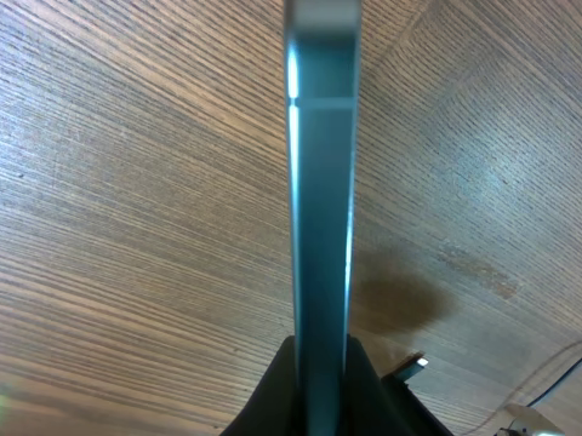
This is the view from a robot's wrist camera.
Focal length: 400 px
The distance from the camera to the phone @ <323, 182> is 2.2 inches.
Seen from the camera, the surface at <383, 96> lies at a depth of 7.1 inches.
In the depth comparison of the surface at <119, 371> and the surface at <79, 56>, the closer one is the surface at <79, 56>.
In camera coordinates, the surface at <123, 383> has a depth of 11.5 inches.
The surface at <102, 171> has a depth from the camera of 7.6 inches.
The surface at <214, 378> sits 11.7 inches from the camera.
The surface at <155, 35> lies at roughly 6.3 inches from the camera.
